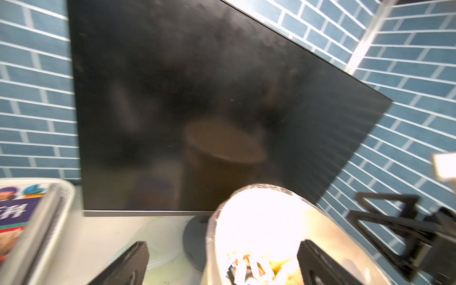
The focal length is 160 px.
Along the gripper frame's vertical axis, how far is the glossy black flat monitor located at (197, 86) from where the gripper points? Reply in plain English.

Move 6.2 centimetres up.

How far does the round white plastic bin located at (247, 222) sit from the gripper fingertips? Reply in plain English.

24.5 centimetres, roughly.

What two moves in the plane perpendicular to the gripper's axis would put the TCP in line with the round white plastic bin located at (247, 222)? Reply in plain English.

You'd move 4.7 centimetres right and 17.5 centimetres down.

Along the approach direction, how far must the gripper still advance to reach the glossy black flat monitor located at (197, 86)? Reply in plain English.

Close to 19.5 centimetres.

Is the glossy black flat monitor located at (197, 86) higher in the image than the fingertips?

Yes.

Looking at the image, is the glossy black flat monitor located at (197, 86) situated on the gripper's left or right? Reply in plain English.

Left, no doubt.

